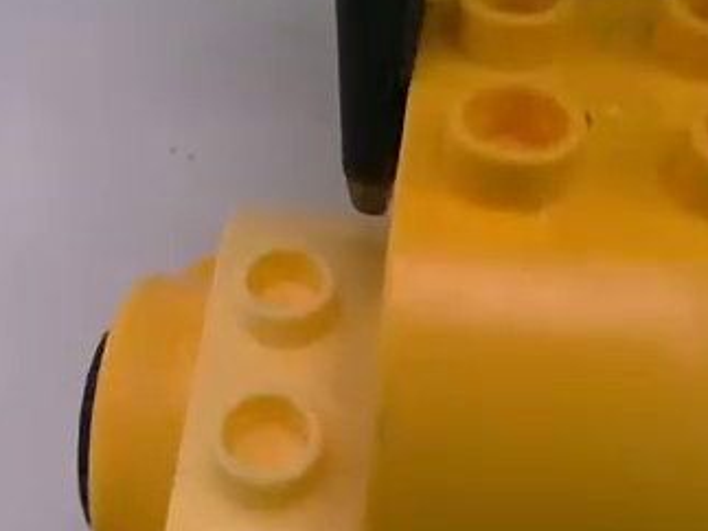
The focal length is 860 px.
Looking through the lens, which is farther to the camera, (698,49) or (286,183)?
(286,183)

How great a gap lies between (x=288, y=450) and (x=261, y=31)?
0.412 ft

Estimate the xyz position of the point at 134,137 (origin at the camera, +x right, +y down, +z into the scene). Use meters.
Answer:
(-0.041, -0.024, 0.158)

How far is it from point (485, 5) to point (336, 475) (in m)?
0.042

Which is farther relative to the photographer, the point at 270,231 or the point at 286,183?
the point at 286,183

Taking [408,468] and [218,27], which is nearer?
[408,468]

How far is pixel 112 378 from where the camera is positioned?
0.078 metres

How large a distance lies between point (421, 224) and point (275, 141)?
0.323 ft

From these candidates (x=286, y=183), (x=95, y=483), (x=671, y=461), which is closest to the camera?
(x=671, y=461)

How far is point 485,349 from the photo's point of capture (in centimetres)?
5.8

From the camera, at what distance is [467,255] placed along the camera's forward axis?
0.198ft

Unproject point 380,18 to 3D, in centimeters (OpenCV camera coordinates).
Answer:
(0.2, -2.1, 7.6)

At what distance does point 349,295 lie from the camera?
0.077m

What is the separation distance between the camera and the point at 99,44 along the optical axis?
176 millimetres

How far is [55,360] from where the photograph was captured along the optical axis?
12.7cm

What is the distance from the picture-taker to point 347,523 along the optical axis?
0.065 metres

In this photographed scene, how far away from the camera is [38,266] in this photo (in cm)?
13.9

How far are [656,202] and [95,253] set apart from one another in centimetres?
10.0

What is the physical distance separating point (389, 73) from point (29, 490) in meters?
0.077

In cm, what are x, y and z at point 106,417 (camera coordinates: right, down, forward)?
(-2.3, 1.4, 7.7)

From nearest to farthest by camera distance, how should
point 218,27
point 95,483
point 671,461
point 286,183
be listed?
point 671,461 < point 95,483 < point 286,183 < point 218,27

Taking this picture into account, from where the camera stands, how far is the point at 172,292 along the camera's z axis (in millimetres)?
84

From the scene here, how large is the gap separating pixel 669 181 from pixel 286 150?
3.80 inches
